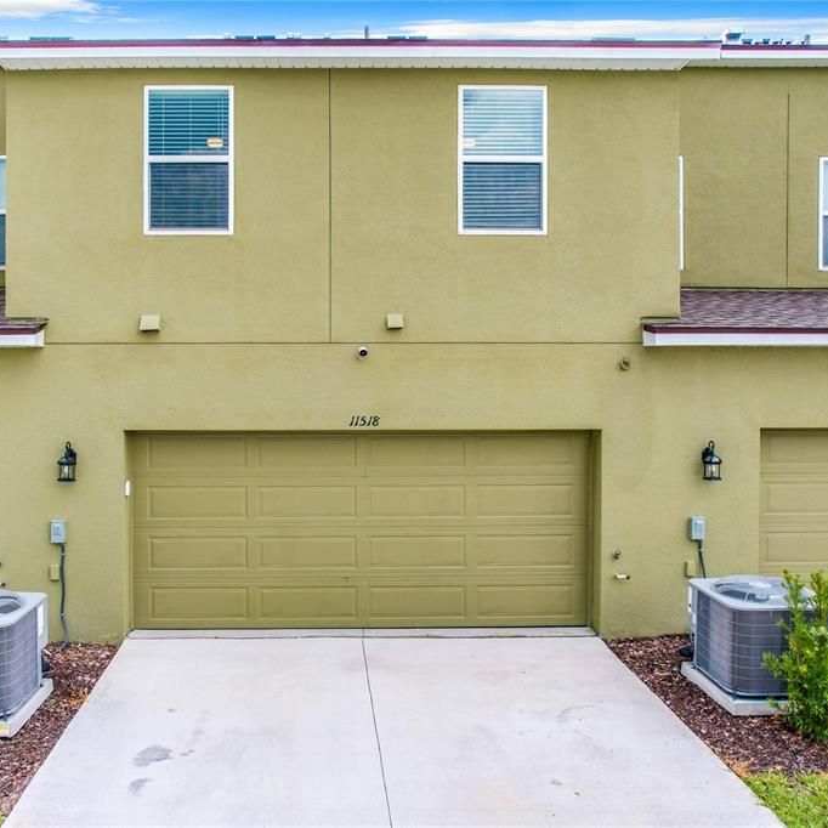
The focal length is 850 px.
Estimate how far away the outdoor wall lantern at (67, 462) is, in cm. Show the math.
Edges: (67, 441), (67, 483)
True size ≈ 42.3 cm
Apparent size = 483 − 441 = 42 px
Depth = focal length × true size ÷ apparent size = 850 × 42.3 ÷ 42 = 856.1 cm
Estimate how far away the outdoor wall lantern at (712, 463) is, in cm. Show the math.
Edges: (710, 440), (713, 481)
True size ≈ 41.9 cm
Apparent size = √((713 − 710)² + (481 − 440)²) = 41 px
Depth = focal length × true size ÷ apparent size = 850 × 41.9 ÷ 41 = 868.7 cm
